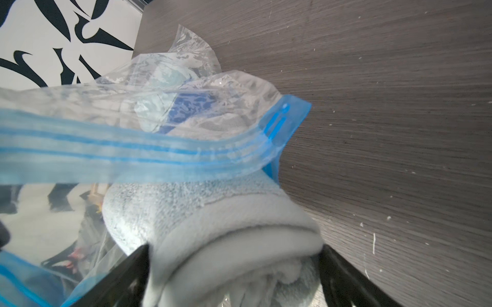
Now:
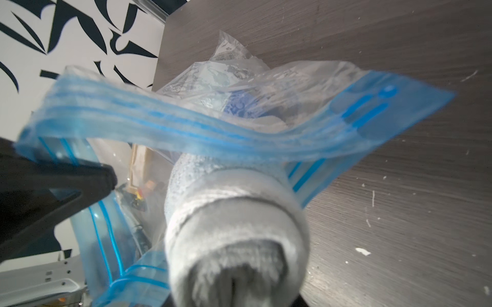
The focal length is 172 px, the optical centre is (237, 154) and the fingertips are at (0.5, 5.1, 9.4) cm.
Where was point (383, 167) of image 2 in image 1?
[387, 205]
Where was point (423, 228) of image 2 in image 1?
[439, 292]
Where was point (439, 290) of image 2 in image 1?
out of view
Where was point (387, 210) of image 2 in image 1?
[392, 261]
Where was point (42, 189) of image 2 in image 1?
out of view
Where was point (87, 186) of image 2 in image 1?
out of view
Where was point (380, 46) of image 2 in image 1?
[384, 53]
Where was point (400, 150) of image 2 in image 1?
[409, 184]
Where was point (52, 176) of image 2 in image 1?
out of view
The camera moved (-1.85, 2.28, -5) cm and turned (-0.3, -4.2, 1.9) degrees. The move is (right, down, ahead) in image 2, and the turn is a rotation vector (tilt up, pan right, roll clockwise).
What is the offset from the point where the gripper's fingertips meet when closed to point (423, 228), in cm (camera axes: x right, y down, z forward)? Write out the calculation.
Same point in image 1: (439, 292)
Lens distortion: small
Corrected for the turn = (439, 292) rotated by (0.3, 4.2, -1.9) degrees = (476, 296)
Shift in y = 296 − 228 = 68 px
Pixels from centre = 296 − 154 = 142 px
Depth = (focal length × move down − pixels from centre × move ahead) ÷ shift = (172 × 2.28 − 142 × (-5)) ÷ 68 = (392.16 − (-710)) ÷ 68 = 1102.16 ÷ 68 = 16.2 cm
Right of the camera ≈ 17.6 cm
Down from the camera ≈ 6.5 cm
Offset = (right, down, depth) − fingertips = (17.6, 6.5, 16.2) − (0.5, 5.1, 9.4) = (17.1, 1.4, 6.8) cm
Between the fingers? no
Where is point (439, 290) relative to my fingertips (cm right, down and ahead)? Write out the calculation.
Same point in image 1: out of view, so can't triangulate
Depth by eye ≈ 15.5 cm
Right of the camera ≈ 18.3 cm
Down from the camera ≈ 11.4 cm
Offset = (right, down, depth) − fingertips = (18.3, 11.4, 15.5) − (0.5, 5.1, 9.4) = (17.8, 6.3, 6.1) cm
Between the fingers? no
